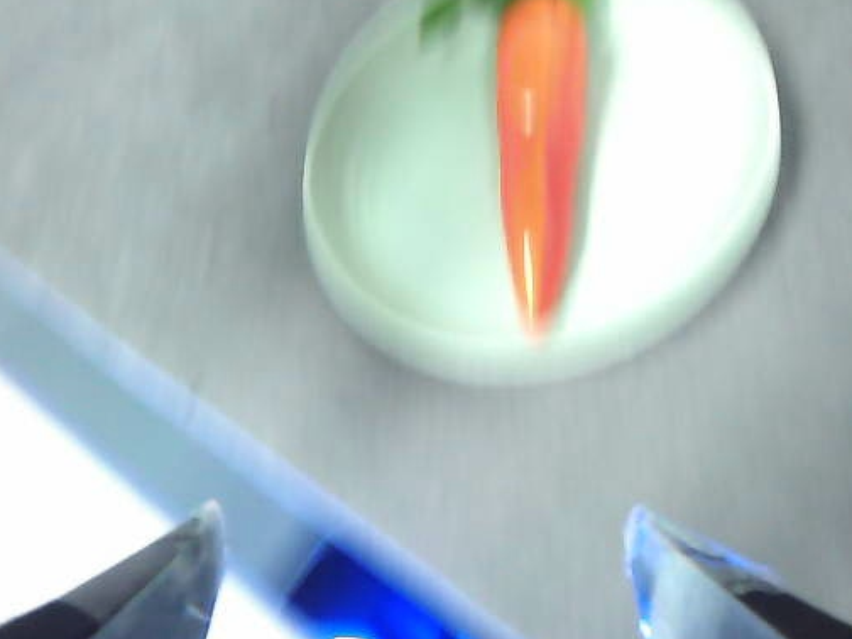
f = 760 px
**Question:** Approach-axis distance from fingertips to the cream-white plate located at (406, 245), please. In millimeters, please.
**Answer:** 233 mm in the pointing direction.

